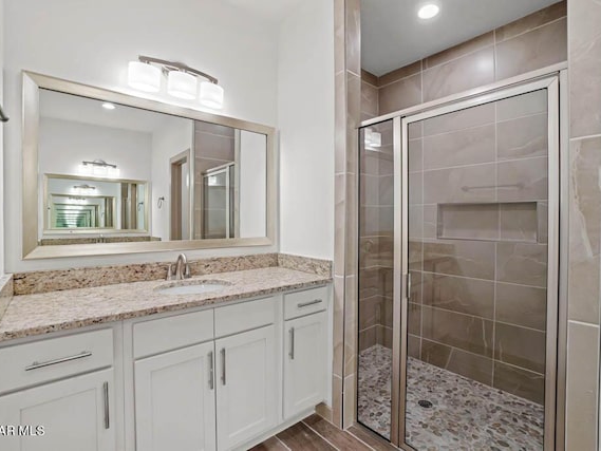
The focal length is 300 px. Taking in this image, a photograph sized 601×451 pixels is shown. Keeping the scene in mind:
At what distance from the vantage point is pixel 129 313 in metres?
1.18

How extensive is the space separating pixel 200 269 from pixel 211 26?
5.32ft

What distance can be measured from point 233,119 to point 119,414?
5.81 feet

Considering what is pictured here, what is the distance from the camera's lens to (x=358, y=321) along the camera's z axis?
1866 millimetres

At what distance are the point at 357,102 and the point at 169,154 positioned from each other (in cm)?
122

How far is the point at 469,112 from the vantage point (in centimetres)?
147

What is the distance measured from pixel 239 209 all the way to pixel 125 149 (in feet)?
2.59

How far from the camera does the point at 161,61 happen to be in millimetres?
1817

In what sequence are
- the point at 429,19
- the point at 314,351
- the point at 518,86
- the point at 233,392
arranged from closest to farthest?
1. the point at 518,86
2. the point at 233,392
3. the point at 314,351
4. the point at 429,19

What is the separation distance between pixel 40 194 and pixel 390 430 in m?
2.22

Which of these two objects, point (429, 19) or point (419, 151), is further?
point (429, 19)

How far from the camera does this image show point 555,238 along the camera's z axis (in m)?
1.15

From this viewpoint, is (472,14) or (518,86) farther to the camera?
(472,14)

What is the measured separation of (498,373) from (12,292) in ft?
8.24

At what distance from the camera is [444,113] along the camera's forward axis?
1.52 meters

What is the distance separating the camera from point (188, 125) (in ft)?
6.48

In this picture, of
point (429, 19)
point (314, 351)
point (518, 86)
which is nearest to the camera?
point (518, 86)

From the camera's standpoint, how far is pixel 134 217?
183cm

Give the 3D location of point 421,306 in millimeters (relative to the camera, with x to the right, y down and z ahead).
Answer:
(703, 470, 1745)

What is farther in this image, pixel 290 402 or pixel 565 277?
pixel 290 402

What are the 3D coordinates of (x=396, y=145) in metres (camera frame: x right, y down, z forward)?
(0.54, -0.45, 1.69)

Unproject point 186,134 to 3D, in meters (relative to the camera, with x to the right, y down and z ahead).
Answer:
(-0.73, -0.58, 1.97)

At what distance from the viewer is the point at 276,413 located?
1674mm
